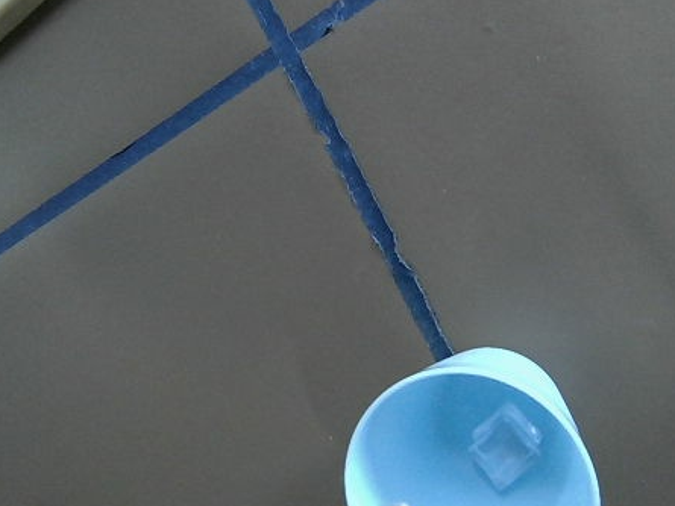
Which would the camera see as farther away: the cup at [475, 479] or point [260, 382]?
Point [260, 382].
For point [546, 211] and point [122, 241], whose distance to the camera is larger?
Point [122, 241].
Find the real distance, not the image one, between point [260, 382] and the cup at [475, 479]. (in inches)
4.2 inches.
